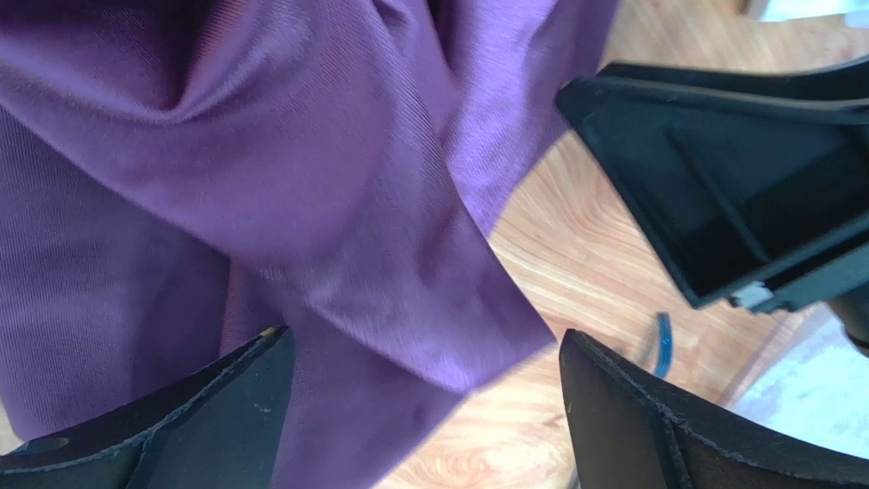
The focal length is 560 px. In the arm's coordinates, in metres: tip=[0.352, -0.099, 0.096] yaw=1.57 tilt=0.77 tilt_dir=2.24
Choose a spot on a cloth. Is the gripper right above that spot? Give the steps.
Cloth: at (258, 127)
Where the gripper would land: (324, 270)
Offset right in the image ≈ -0.016 m
Offset up in the image ≈ 0.049 m
Image right, in the arm's axes = (cos(yaw), sin(yaw)) = (cos(1.57), sin(1.57)) = (0.001, 1.000)
Image up, in the arm's axes = (-sin(yaw), cos(yaw)) = (-1.000, 0.001)
Move = offset right * image right + offset up * image up = -0.016 * (0.001, 1.000) + 0.049 * (-1.000, 0.001) = (-0.049, -0.016) m
Target = tip + move = (0.352, -0.099) + (-0.049, -0.016) = (0.303, -0.115) m
Distance to move = sqrt((-0.049)^2 + (-0.016)^2) = 0.052 m
Lined up (within 0.02 m)? 0.052 >= 0.02, so no
